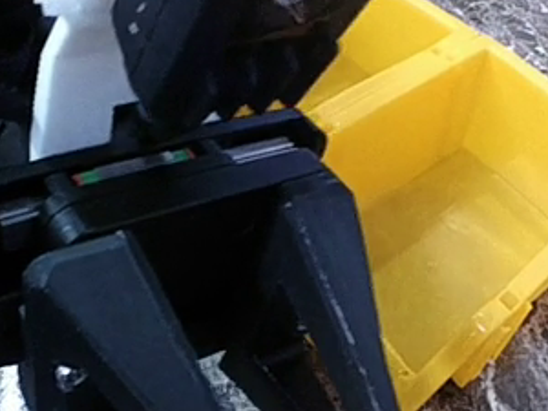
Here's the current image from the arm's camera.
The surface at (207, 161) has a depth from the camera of 14.3cm.
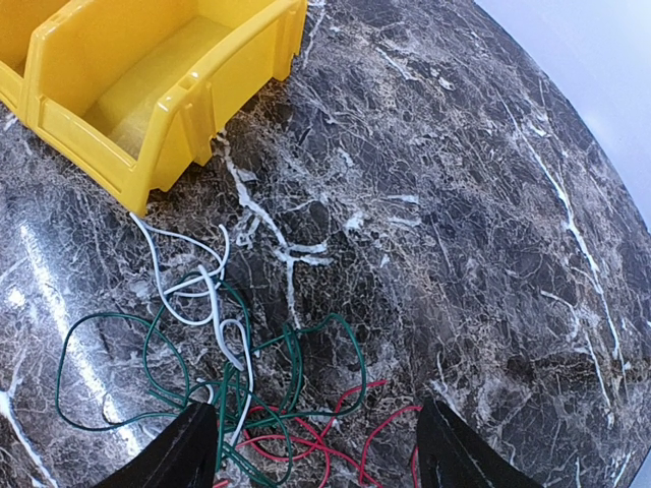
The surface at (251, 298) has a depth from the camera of 19.7cm.
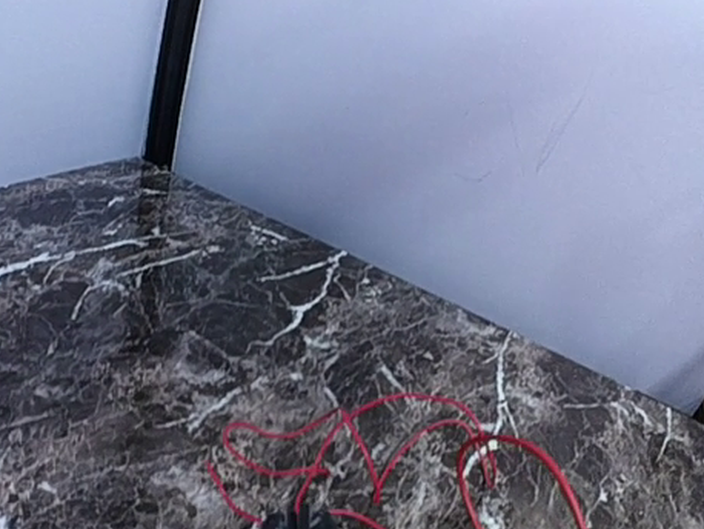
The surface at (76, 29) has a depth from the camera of 47.4cm.
